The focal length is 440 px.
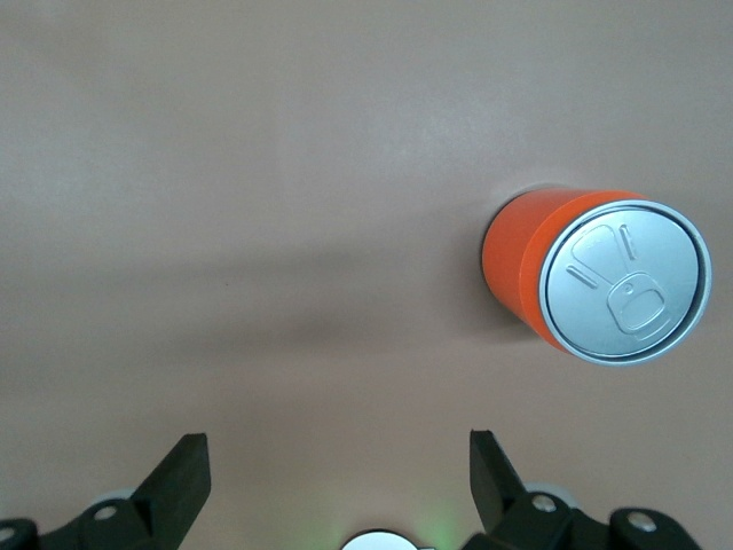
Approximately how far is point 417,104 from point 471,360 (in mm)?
368

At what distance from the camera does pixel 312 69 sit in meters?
0.574

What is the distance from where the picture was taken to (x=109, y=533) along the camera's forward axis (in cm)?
9.9

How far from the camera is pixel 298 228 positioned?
0.618 m

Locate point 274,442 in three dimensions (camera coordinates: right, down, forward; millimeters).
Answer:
(-148, 259, 688)

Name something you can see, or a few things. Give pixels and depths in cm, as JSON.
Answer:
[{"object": "orange metal can", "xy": [596, 279], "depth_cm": 42.5}]

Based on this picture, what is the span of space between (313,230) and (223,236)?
12.7cm

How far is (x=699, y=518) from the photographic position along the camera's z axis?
70.0 centimetres

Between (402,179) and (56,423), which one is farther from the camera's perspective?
(56,423)

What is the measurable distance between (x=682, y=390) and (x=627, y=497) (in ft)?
0.637

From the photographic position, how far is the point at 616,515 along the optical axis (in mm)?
103

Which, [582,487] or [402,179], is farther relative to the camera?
[582,487]

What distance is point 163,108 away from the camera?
58.7 centimetres

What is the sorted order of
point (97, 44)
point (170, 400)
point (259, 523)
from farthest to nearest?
point (259, 523)
point (170, 400)
point (97, 44)

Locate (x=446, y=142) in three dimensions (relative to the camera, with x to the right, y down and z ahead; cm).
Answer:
(10.2, -17.9, 59.0)

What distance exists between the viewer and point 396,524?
0.715 meters

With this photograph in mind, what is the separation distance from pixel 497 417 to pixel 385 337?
0.215 metres

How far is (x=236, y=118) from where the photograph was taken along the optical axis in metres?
0.589
